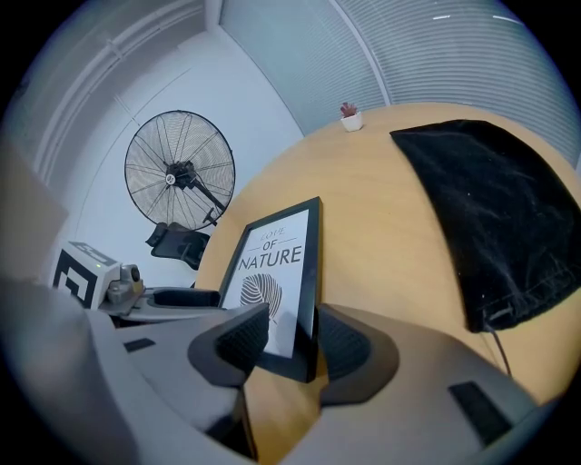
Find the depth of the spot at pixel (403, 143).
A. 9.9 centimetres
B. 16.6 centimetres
B. 16.6 centimetres
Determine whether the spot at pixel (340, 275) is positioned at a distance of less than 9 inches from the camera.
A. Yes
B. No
A. Yes
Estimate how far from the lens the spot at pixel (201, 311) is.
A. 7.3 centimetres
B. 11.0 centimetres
B. 11.0 centimetres
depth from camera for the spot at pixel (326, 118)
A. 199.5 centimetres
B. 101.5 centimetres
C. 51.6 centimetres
B. 101.5 centimetres
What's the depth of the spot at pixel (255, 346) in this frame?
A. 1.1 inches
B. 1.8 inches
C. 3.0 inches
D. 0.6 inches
C. 3.0 inches
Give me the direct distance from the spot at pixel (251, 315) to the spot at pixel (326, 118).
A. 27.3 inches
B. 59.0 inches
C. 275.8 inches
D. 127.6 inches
B. 59.0 inches
